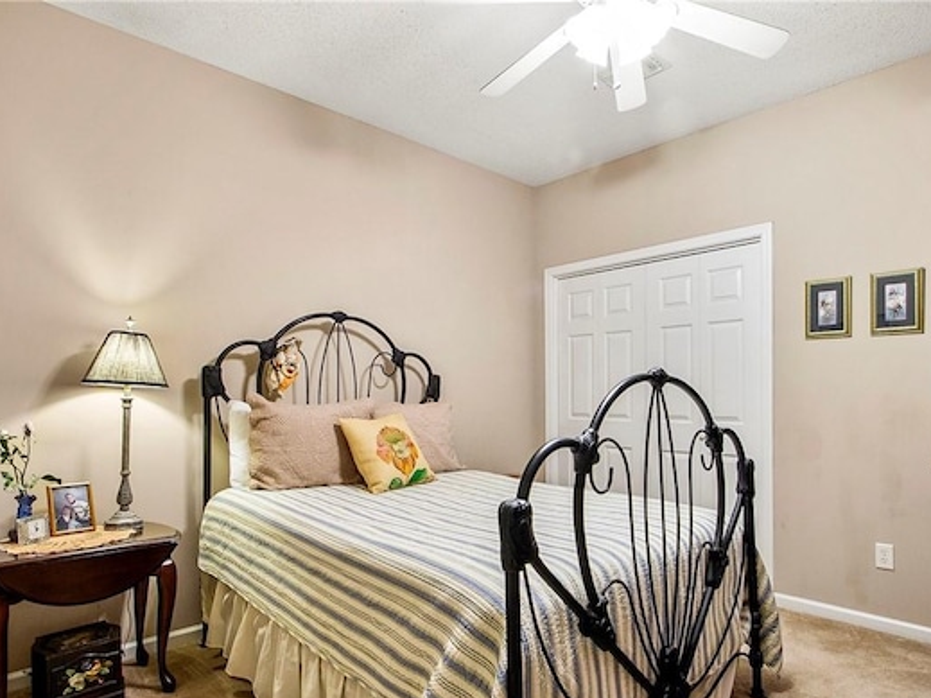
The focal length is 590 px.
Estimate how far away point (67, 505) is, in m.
2.146
